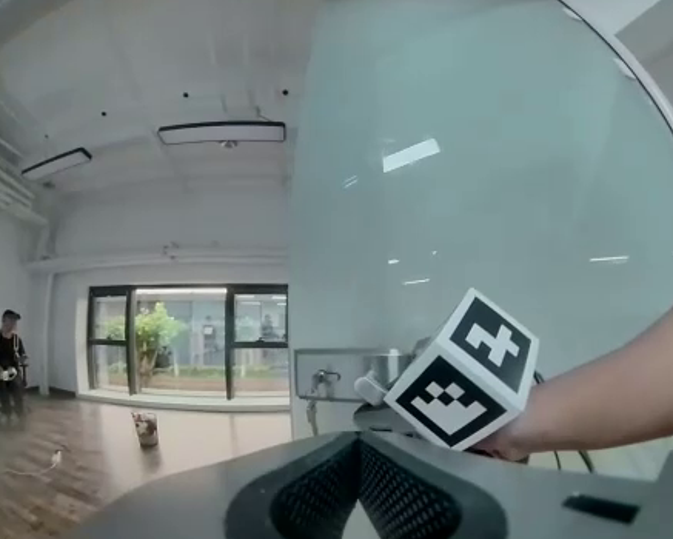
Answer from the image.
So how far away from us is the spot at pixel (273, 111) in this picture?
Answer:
around 244.0 centimetres
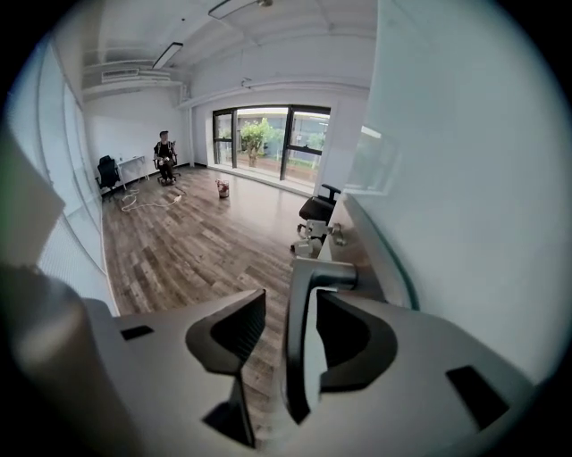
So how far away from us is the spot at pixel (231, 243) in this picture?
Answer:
around 155.6 centimetres
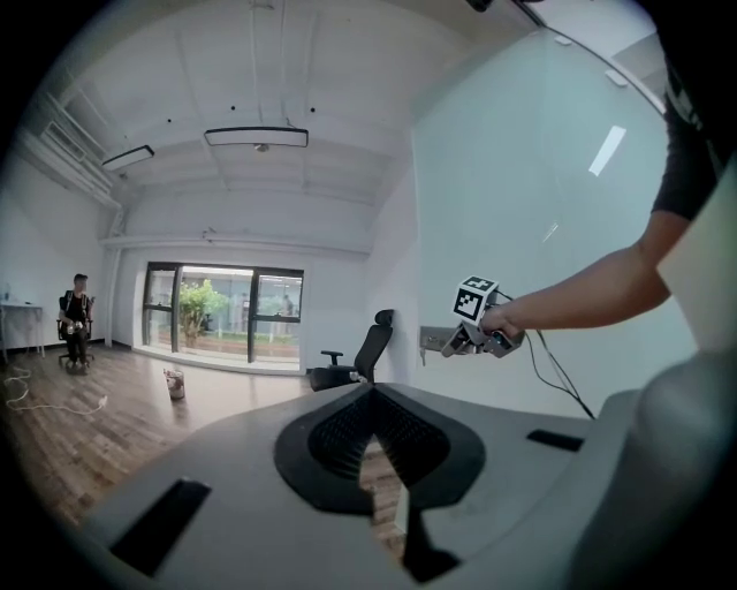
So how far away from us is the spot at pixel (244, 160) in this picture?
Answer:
around 206.7 centimetres
